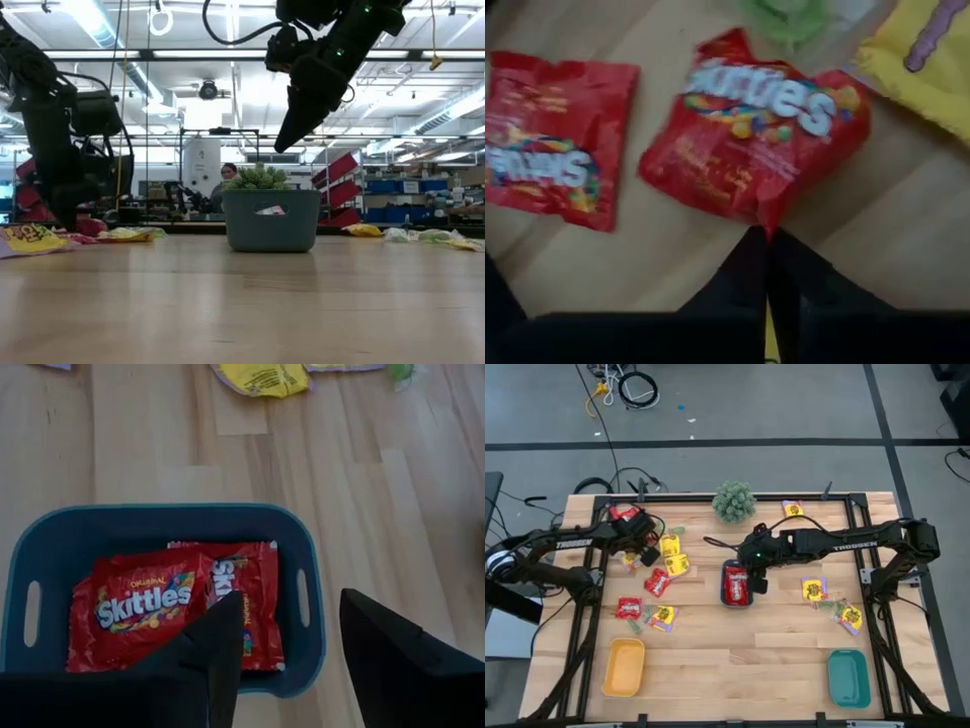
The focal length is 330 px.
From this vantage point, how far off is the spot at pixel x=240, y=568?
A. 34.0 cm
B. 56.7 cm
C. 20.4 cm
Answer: C
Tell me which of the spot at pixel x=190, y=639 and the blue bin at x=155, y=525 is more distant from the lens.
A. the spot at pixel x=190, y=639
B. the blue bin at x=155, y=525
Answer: B
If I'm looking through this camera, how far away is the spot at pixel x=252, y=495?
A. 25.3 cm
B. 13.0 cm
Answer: A
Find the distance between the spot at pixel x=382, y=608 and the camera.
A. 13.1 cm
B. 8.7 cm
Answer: B
